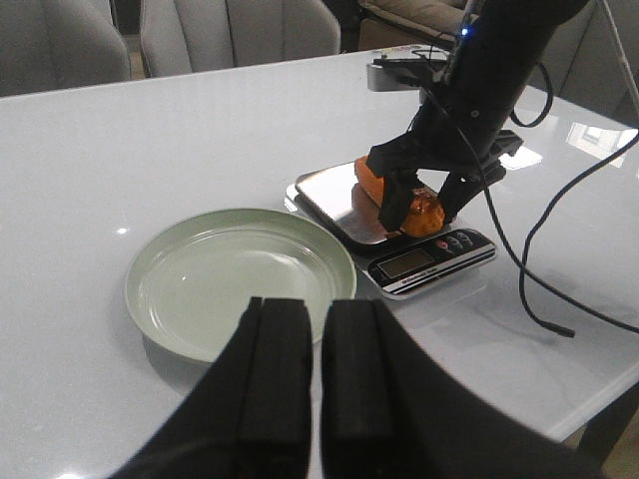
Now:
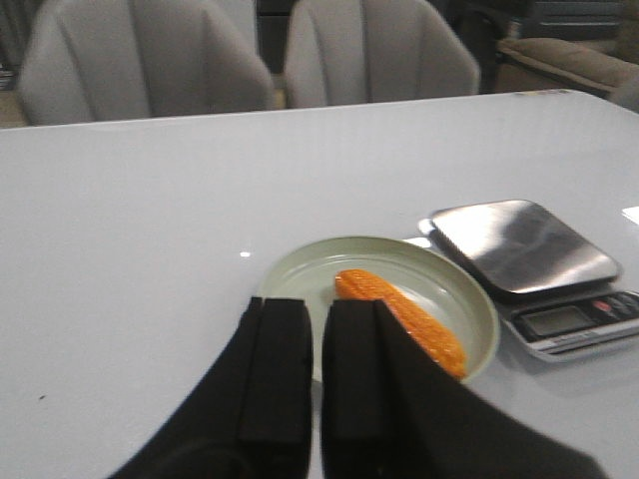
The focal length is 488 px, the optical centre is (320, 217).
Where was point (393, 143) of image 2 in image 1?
[260, 108]
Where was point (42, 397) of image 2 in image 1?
out of view
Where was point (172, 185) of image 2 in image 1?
[22, 172]
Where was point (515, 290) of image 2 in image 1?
[371, 242]
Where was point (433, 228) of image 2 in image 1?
[298, 192]
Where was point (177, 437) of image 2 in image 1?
on the gripper
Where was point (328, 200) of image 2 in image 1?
[198, 173]
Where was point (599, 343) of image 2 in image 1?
[438, 277]
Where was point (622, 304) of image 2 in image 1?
[458, 241]
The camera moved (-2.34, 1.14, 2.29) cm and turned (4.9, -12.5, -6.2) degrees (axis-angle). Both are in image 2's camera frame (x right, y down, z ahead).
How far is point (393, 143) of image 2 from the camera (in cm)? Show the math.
In image 1: (260, 108)
Lens distortion: small
Corrected for the turn = (260, 108) rotated by (-4.9, 12.5, 6.2) degrees = (377, 151)
Shift in x = 377 − 393 = -16 px
Pixels from centre = 377 − 320 = 57 px
Depth = (focal length × move right − pixels from centre × move ahead) ÷ shift = (488 × (-2.34) − 57 × 2.29) ÷ (-16) = (-1141.92 − 130.53) ÷ (-16) = -1272.45 ÷ (-16) = 79.5 cm
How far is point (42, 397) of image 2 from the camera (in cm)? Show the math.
In image 1: out of view, so can't triangulate
Estimated depth ≈ 35.7 cm
